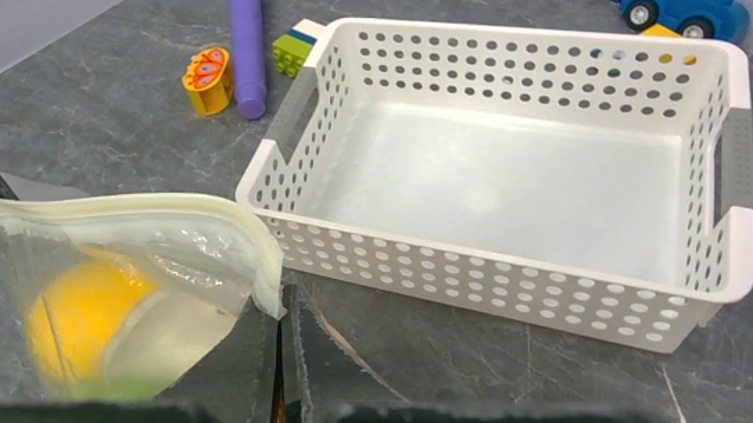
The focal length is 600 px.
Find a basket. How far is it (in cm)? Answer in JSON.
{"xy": [509, 176], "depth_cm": 46.6}
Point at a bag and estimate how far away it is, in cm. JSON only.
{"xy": [137, 269], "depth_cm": 16.9}
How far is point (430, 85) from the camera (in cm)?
51.1
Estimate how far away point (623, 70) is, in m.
0.43
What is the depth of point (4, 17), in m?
0.76
